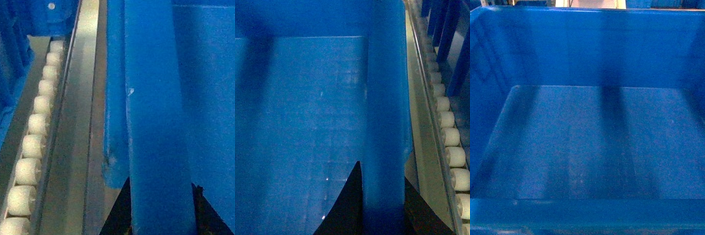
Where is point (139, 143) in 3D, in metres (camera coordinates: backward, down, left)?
(-0.076, 0.007, -0.005)

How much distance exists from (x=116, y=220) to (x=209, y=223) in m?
0.02

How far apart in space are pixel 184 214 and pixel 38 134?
0.34m

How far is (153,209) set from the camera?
6.9cm

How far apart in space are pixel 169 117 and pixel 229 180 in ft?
0.60

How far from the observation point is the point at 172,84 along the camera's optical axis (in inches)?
3.31

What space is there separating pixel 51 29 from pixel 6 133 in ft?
0.74

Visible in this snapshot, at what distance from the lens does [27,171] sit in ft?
1.13

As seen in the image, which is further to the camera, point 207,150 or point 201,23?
point 201,23

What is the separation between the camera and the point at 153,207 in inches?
2.72

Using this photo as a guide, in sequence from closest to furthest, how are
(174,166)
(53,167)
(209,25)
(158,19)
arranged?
1. (174,166)
2. (158,19)
3. (209,25)
4. (53,167)

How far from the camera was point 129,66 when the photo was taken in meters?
0.09

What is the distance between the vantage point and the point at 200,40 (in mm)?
298

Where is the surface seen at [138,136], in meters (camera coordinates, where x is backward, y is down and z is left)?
(-0.077, 0.005, -0.005)

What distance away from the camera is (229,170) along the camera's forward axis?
24.1 centimetres

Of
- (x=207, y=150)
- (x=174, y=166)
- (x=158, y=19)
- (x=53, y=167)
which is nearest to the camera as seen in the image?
(x=174, y=166)

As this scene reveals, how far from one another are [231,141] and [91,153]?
0.462 ft

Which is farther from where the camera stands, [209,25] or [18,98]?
[18,98]

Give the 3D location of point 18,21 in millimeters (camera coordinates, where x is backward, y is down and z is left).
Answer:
(-414, -127, 131)

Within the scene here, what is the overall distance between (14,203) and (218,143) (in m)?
0.21

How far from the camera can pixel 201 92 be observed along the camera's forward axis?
10.73 inches

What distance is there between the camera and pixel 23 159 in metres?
0.36

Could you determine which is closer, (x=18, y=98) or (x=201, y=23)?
(x=201, y=23)
